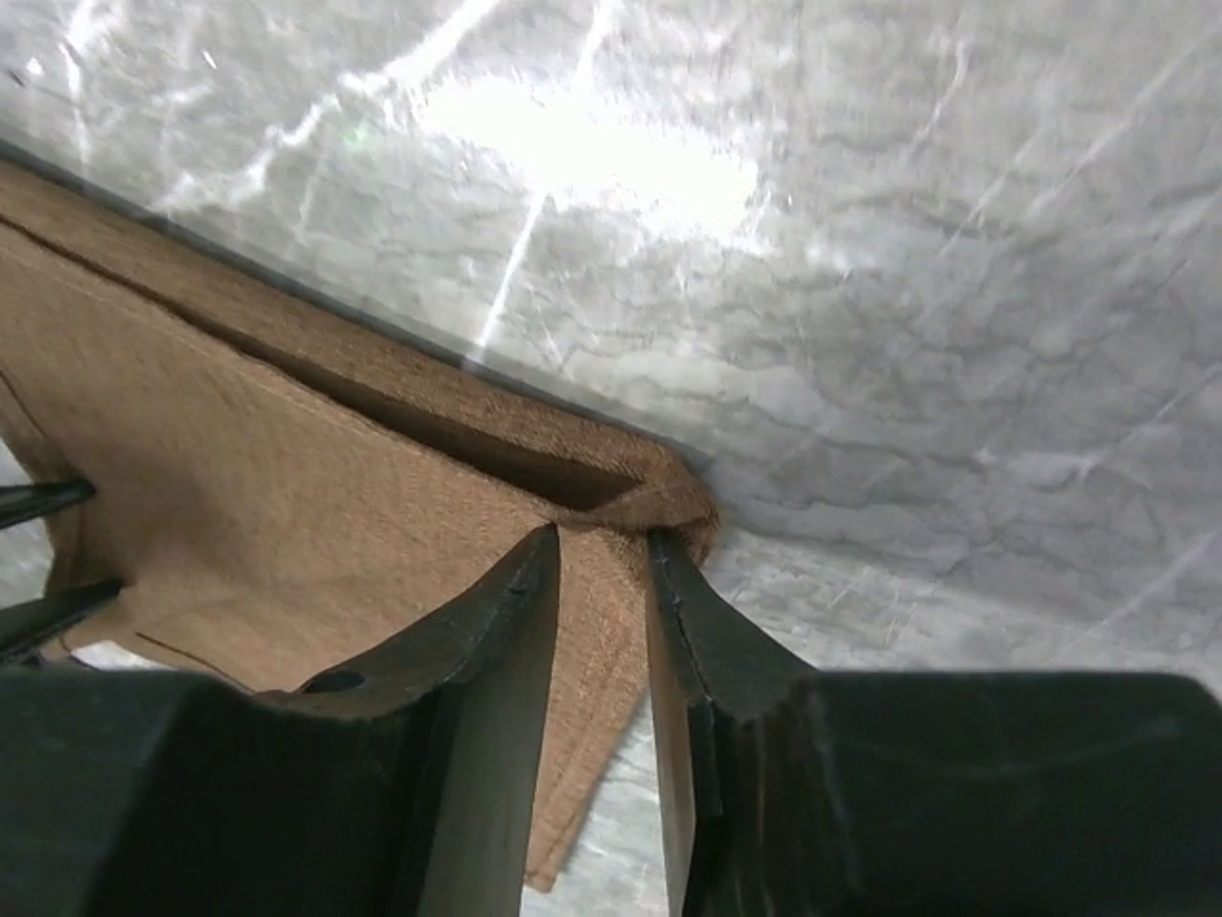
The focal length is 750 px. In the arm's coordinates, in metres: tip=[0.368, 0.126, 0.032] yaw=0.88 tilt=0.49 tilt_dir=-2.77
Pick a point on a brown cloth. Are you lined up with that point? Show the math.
Brown cloth: at (308, 482)
Where the gripper would land: (625, 510)
Offset right in the picture ≈ -0.096 m
Offset up in the picture ≈ -0.025 m (measured in the arm's xy plane; from this camera angle, the point appears above the landing spot)
Picture right, in the arm's axes = (cos(yaw), sin(yaw)) = (cos(0.88), sin(0.88)) = (0.637, 0.771)
Picture up, in the arm's axes = (-sin(yaw), cos(yaw)) = (-0.771, 0.637)
Move = offset right * picture right + offset up * picture up = -0.096 * (0.637, 0.771) + (-0.025) * (-0.771, 0.637) = (-0.042, -0.090) m
New position = tip + move = (0.368, 0.126) + (-0.042, -0.090) = (0.326, 0.036) m
Length of the move = sqrt((-0.042)^2 + (-0.090)^2) = 0.099 m
Lined up (within 0.02 m)? 0.099 >= 0.02, so no
